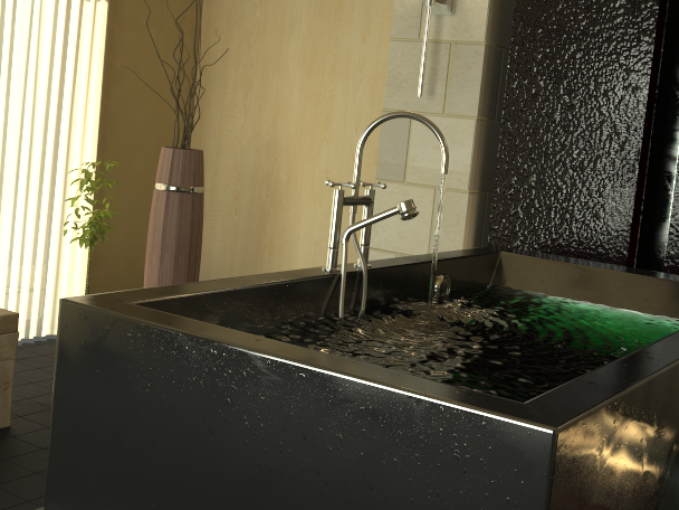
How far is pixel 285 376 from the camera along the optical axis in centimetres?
172

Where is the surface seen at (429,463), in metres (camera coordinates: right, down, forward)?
(0.14, 0.33, 1.57)

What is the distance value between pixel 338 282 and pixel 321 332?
27 centimetres

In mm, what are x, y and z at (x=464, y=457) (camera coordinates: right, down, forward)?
(192, 311, 1536)

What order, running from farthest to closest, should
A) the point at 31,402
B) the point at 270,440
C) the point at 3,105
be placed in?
the point at 3,105
the point at 31,402
the point at 270,440

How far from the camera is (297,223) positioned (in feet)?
16.5

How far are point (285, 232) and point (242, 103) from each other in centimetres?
72

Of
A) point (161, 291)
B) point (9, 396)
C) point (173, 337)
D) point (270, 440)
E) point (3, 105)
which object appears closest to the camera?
point (270, 440)

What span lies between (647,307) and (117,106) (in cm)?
283

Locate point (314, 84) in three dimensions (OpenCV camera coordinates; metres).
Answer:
(-0.13, -0.85, 4.93)

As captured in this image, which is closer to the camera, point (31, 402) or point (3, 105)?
point (31, 402)

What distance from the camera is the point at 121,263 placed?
511cm

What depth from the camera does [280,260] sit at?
16.7 feet

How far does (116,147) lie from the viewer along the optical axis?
4.95m

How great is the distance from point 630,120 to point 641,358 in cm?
197

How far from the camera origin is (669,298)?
10.7 feet

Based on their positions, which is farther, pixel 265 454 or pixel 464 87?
pixel 464 87

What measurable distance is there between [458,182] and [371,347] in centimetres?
191

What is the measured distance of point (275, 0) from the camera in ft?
16.5

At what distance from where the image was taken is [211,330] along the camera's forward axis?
1.87m

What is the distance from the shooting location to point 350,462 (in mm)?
1653

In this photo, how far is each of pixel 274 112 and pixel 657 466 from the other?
3.43 m

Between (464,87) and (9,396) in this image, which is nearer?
(9,396)
